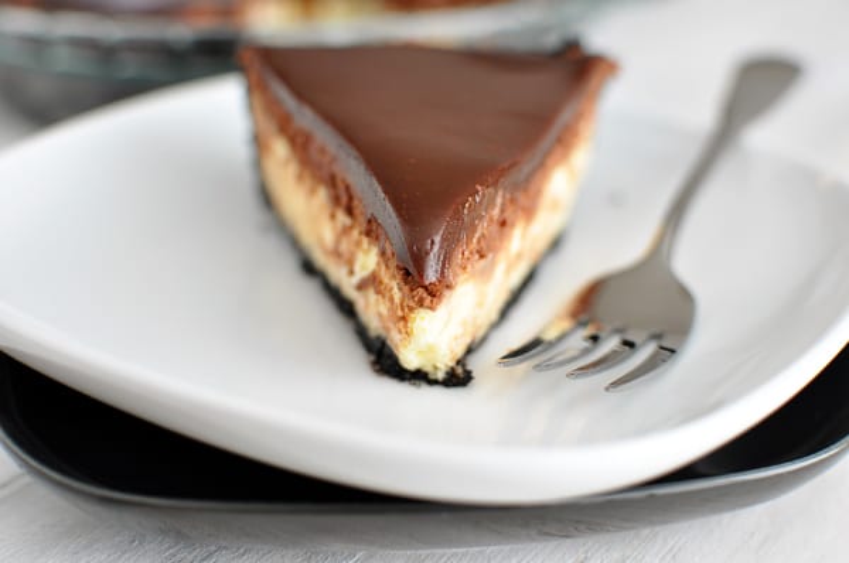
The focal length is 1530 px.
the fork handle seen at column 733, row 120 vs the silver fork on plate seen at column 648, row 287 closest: The silver fork on plate
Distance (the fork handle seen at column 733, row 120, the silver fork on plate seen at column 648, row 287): 3.2in
